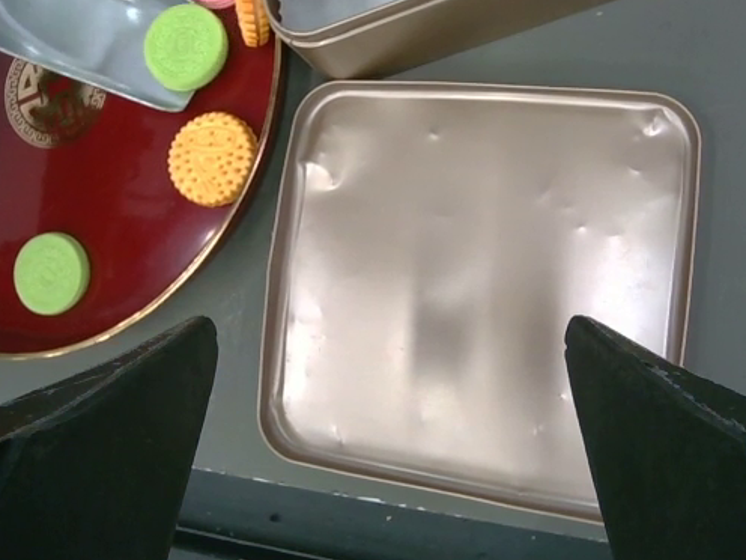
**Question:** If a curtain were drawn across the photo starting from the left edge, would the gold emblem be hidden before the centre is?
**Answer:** Yes.

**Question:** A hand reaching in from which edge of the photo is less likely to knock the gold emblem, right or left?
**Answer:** Right.

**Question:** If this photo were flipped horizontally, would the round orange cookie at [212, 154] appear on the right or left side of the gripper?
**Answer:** Right.

